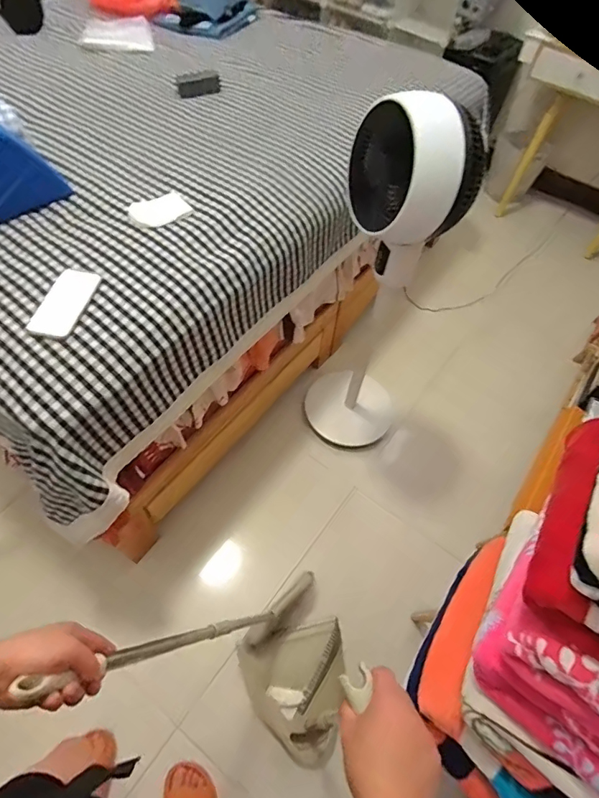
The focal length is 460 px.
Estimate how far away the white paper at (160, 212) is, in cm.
105.8
